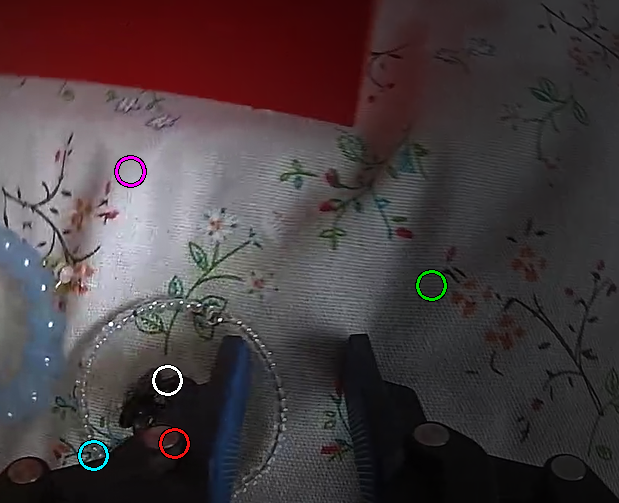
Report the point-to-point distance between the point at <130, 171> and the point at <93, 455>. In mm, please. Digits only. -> 87
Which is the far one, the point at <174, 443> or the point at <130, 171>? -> point at <130, 171>
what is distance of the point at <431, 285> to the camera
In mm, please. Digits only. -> 121
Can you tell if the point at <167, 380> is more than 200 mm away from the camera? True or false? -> False.
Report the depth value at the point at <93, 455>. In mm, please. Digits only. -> 114
